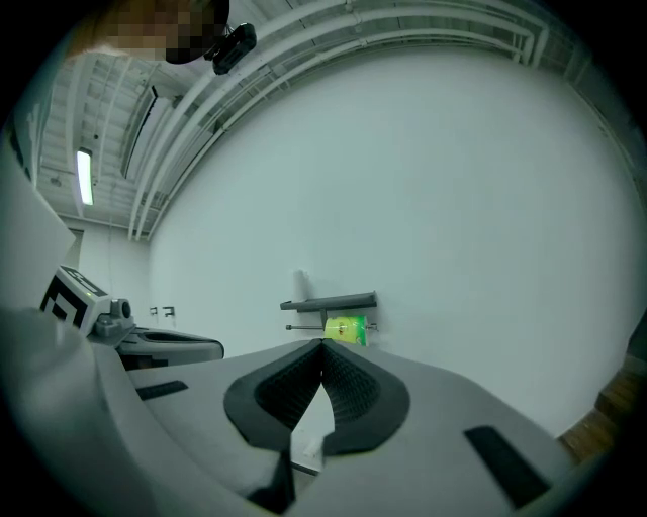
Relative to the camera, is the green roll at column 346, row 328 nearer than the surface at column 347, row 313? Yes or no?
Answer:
yes
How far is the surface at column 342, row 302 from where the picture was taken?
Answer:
The camera is separated from the surface at column 342, row 302 by 38.9 cm.
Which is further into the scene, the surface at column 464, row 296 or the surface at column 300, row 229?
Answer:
Between the surface at column 464, row 296 and the surface at column 300, row 229, the more distant from the lens is the surface at column 300, row 229.
